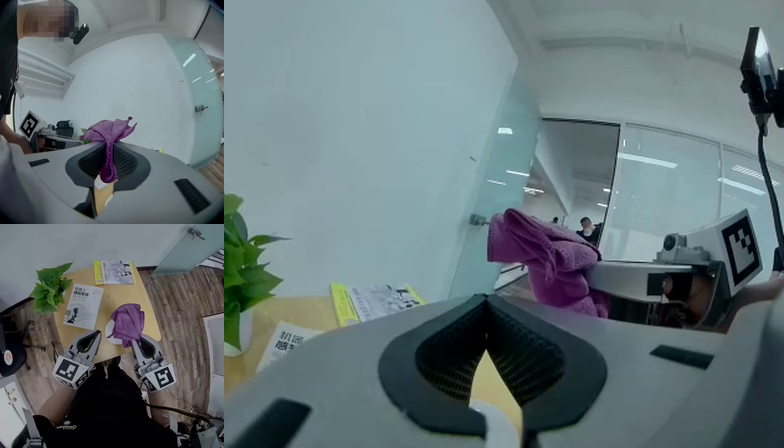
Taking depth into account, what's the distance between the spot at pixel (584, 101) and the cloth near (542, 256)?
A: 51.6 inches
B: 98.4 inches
B
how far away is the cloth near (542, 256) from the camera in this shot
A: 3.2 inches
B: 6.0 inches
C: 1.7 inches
B
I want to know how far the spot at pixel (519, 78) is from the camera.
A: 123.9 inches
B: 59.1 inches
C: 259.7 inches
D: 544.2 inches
B
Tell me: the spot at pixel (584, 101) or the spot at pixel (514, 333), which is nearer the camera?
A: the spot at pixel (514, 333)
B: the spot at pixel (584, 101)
A
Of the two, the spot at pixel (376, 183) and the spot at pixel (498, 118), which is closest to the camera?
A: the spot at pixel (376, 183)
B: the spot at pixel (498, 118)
A
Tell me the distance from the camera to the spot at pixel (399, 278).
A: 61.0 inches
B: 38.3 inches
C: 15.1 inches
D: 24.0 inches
B
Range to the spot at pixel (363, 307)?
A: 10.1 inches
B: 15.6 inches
B
